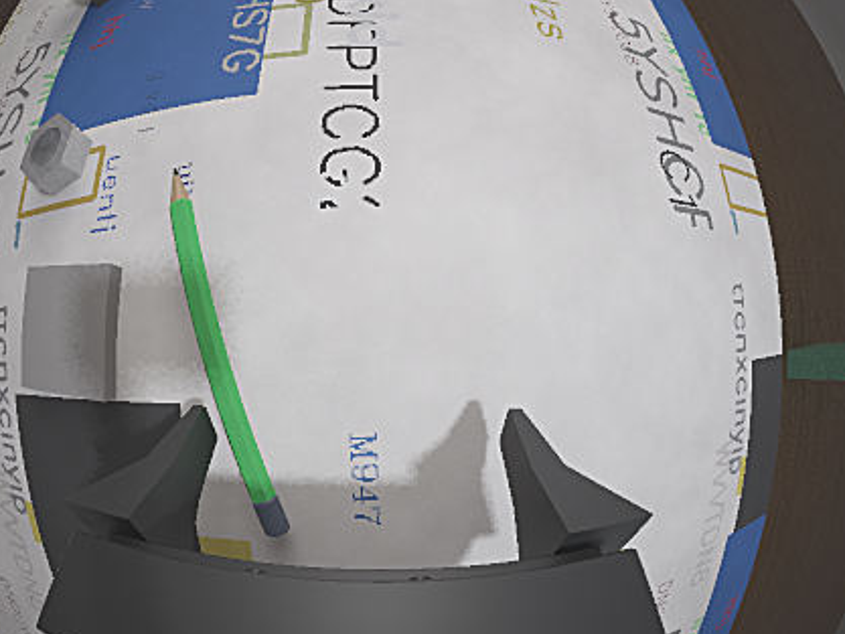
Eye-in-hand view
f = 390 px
How much left-right adjustment before the fingers are lined up with the tile at [71, 331] in centimeters? No need to be exact. Tell me briefly. It's 12 cm left.
whats the distance gripper tips -> the point at [181, 128]
Answer in centimeters. No need to be exact. Tell me briefly. roughly 14 cm
If I wanted my jaws lined up with the nut at [65, 159], how far would I slide sideways in centimeters? No need to be exact. Tell me briefly. Around 13 cm left.
am I lined up on the pencil at [221, 363] to within 2 cm nope
Am I, at my fingertips, closer than 3.9 cm to the point at [173, 266]? nope
Distance, please: fingertips to the point at [639, 387]. Answer in centimeters. No need to be exact. Tell me briefly. My estimate: 12 cm.
How far is the nut at [65, 159] in front of your fingers, counting only the direction they point in centimeters? No need to be exact. Tell me briefly. I'd say 5 cm.
